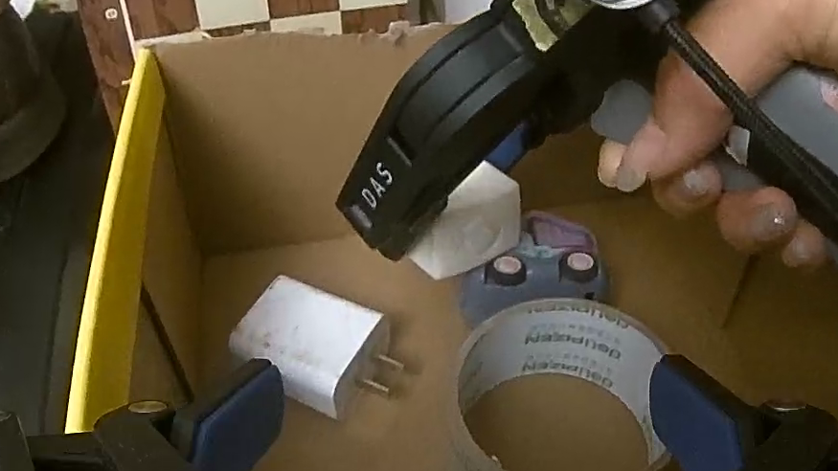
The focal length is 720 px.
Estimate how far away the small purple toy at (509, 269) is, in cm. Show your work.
Physical size ≈ 5.9 cm
Edge pixels: (455, 280), (598, 251)
Apparent size = √((598 - 455)² + (280 - 251)²) = 146 px
Depth = focal length · physical size / apparent size = 720 · 5.9 / 146 = 29.1 cm
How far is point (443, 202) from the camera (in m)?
0.208
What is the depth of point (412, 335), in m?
0.300
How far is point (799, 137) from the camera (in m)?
0.142
